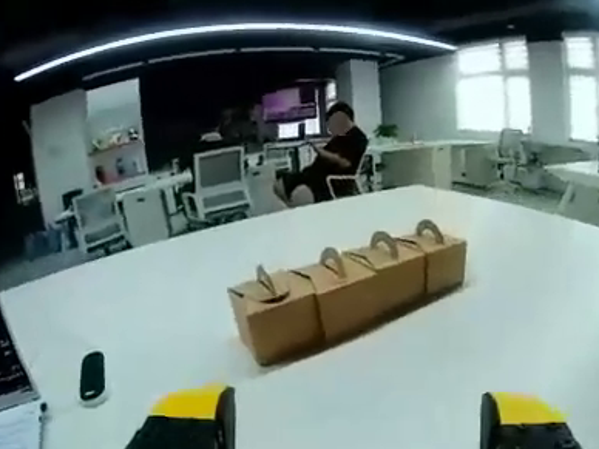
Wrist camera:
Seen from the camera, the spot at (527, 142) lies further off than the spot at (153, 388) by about 3430mm.
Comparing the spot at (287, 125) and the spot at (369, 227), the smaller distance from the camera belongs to the spot at (369, 227).
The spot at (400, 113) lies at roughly 5966mm from the camera.
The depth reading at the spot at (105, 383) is 381mm.
